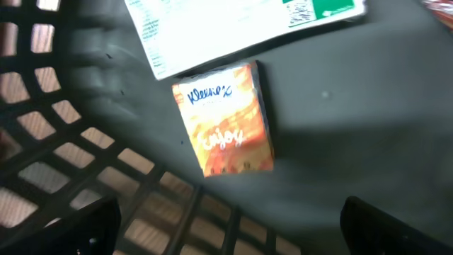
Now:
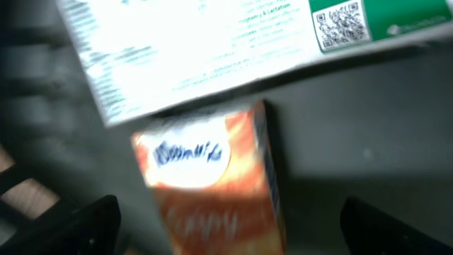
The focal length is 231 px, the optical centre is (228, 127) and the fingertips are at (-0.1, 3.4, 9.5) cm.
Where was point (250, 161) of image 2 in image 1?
[249, 96]
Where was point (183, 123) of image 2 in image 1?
[207, 75]
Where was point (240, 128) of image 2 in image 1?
[242, 76]
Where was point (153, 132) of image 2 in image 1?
[187, 82]
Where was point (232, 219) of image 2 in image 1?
[239, 135]
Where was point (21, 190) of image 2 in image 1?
[89, 134]
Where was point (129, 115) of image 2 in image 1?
[171, 73]
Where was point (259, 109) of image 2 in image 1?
[253, 65]
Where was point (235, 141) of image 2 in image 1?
[240, 84]
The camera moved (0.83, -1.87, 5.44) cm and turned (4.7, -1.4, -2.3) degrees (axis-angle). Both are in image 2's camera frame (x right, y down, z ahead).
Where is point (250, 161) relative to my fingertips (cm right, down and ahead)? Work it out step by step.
Same point in image 1: (249, 96)
Lens distortion: small
Corrected for the turn = (249, 96) rotated by (-4.7, 1.4, 2.3) degrees = (255, 116)
Parallax in y = 116 - 161 = -45 px
Pixels from centre = 116 - 127 = -11 px
Depth = (focal length * move down - pixels from centre * move ahead) / parallax = (231 * (-1.87) - (-11) * 5.44) / (-45) = (-431.97 - (-59.84)) / (-45) = -372.13 / (-45) = 8.3 cm
Right of the camera = (x - centre x) * depth / focal length = (250 - 228) * 8.3 / 231 = 0.8 cm
Down from the camera = (y - centre y) * depth / focal length = (161 - 127) * 8.3 / 231 = 1.2 cm
Offset = (right, down, depth) - fingertips = (0.8, 1.2, 8.3) - (-0.1, 3.4, 9.5) = (0.9, -2.2, -1.2) cm
Would closing now pinch that exact spot? no
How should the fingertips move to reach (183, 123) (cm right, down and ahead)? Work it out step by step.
Same point in image 1: (207, 75)
Lens distortion: small
Corrected for the turn = (207, 75) rotated by (-4.7, 1.4, 2.3) degrees = (215, 94)
Parallax in x = 215 - 183 = 32 px
Pixels from centre = 215 - 228 = -13 px
Depth = (focal length * move right - pixels from centre * move ahead) / parallax = (231 * 0.83 - (-13) * 5.44) / 32 = (191.73 - (-70.72)) / 32 = 262.45 / 32 = 8.2 cm
Right of the camera = (x - centre x) * depth / focal length = (183 - 228) * 8.2 / 231 = -1.6 cm
Down from the camera = (y - centre y) * depth / focal length = (123 - 127) * 8.2 / 231 = -0.1 cm
Offset = (right, down, depth) - fingertips = (-1.6, -0.1, 8.2) - (-0.1, 3.4, 9.5) = (-1.5, -3.5, -1.3) cm
Would closing now pinch that exact spot? no
